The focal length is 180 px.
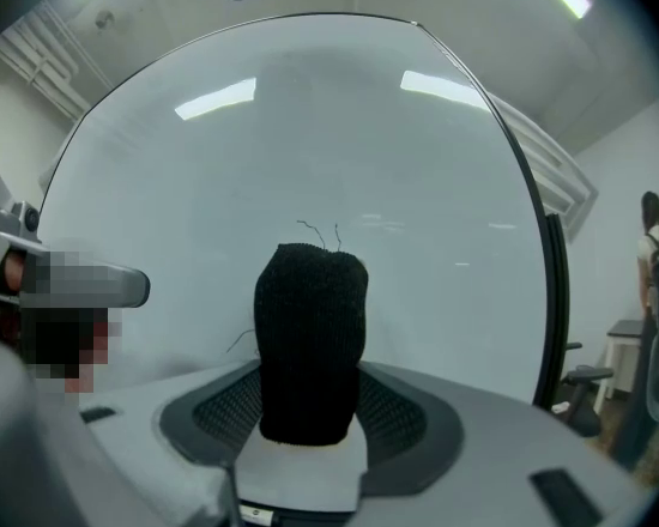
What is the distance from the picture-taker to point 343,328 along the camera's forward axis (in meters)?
0.09

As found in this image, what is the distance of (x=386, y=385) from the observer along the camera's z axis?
6.6 centimetres

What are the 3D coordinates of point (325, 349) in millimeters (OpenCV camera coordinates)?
(-2, 45, 90)

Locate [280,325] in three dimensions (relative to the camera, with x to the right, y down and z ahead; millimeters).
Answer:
(-26, 33, 92)

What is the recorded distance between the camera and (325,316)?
9.4 centimetres

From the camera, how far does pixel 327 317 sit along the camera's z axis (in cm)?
9.4

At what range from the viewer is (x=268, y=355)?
0.09 meters

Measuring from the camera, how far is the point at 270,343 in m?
0.09

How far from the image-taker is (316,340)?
0.09 m

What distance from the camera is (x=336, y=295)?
0.10 metres

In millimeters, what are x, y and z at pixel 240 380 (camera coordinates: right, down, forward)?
(-40, 54, 68)

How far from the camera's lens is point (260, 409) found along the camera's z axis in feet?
0.26
